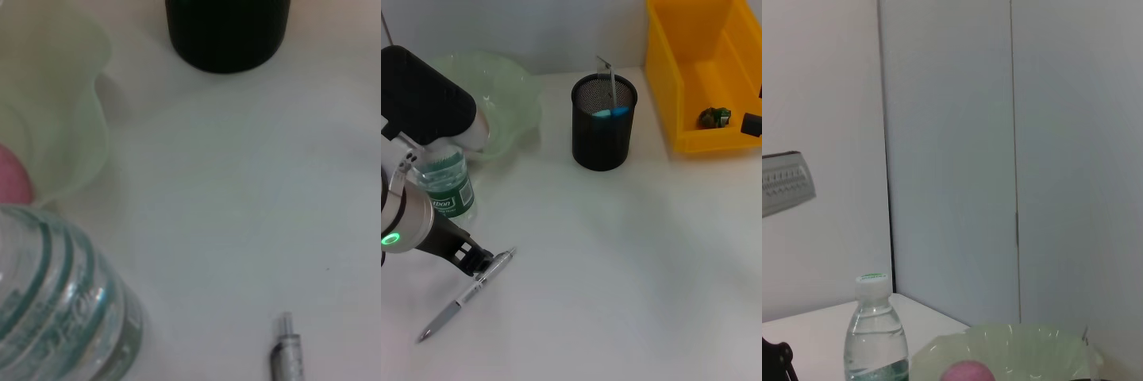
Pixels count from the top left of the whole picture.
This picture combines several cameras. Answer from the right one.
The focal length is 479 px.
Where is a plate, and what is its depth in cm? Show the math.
Pixel: (1012, 349)
Edges: (918, 352), (1085, 352)
Apparent size = 1085 - 918 = 167 px
True size ≈ 20.1 cm
Distance from the camera = focal length * true size / apparent size = 479 * 20.1 / 167 = 57.7 cm
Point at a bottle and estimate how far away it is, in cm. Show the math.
Pixel: (876, 336)
Edges: (848, 327), (902, 327)
Apparent size = 902 - 848 = 54 px
True size ≈ 5.0 cm
Distance from the camera = focal length * true size / apparent size = 479 * 5.0 / 54 = 44.4 cm
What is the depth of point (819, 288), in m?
0.932
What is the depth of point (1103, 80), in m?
0.535
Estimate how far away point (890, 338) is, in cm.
45.1
